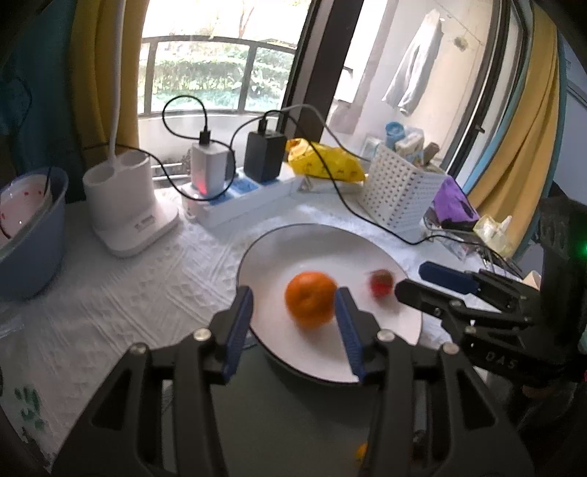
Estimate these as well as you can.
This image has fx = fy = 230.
Not the pixel distance, the real one: how far is the spot at (172, 288) from the spot at (301, 168)?
(1) 39.0 cm
(2) 25.6 cm
Answer: (2) 25.6 cm
quick q: the spot at (350, 100) farther from cam than the spot at (396, 305)?
(1) No
(2) Yes
Answer: (2) Yes
At what distance from the camera does the spot at (268, 255) appear?
(1) 21.8 cm
(2) 43.7 cm
Answer: (1) 21.8 cm
Depth reading at the spot at (469, 314)?
(1) 14.6 cm
(2) 9.6 cm
Answer: (2) 9.6 cm
depth from camera for the spot at (391, 198)
(1) 30.8 cm
(2) 8.0 cm
(3) 15.7 cm
(4) 4.1 cm
Answer: (1) 30.8 cm
Please compare the spot at (301, 168) and the spot at (172, 288) and say which is nearer to the camera.
(1) the spot at (301, 168)
(2) the spot at (172, 288)
Answer: (2) the spot at (172, 288)
